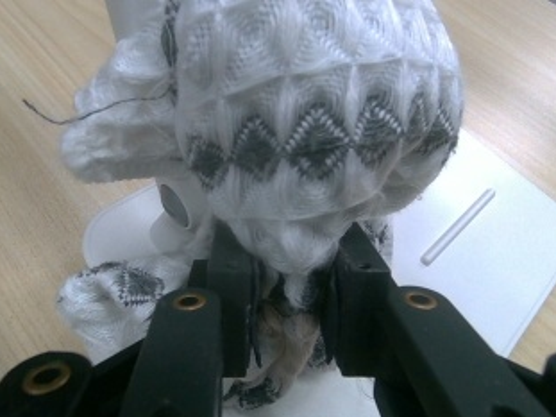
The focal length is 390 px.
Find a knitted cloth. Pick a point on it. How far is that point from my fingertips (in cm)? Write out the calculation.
Where the fingertips would meet: pixel (278, 237), depth ≈ 11.2 cm
Knitted cloth: pixel (297, 92), depth ≈ 6.2 cm
Forward = object depth − fingertip depth = 6.2 − 11.2 = -5.0 cm
Right of the fingertips ≈ -0.1 cm
Down from the fingertips ≈ -2.6 cm
Distance = √(forward² + right² + down²) = √((-5.0)² + (-0.1)² + (-2.6)²) = 5.6 cm
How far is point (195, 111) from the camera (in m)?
0.067
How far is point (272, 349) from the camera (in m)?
0.087
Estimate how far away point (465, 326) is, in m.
0.062
